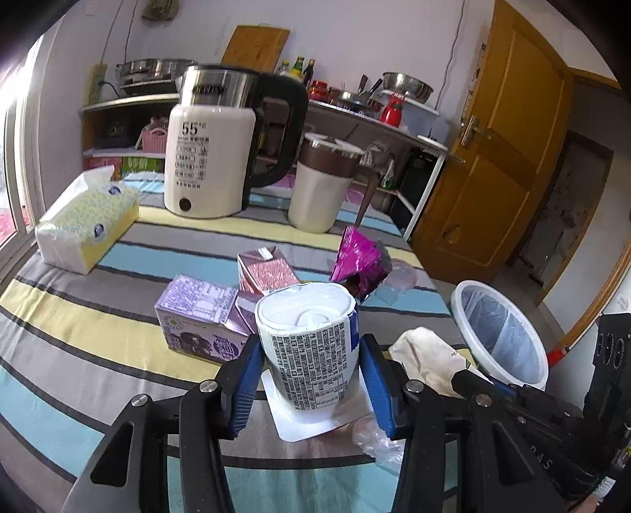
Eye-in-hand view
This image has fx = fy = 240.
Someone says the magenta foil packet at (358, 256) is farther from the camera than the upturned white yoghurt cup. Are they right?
Yes

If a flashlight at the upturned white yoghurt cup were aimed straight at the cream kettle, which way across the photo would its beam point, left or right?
Left

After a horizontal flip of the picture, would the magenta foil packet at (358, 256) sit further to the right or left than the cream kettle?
Left

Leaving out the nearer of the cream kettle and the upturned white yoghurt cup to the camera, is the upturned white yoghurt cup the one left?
No

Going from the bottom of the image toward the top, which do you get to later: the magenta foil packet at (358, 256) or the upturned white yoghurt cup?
The magenta foil packet

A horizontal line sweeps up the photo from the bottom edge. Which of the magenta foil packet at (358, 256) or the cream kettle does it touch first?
The magenta foil packet

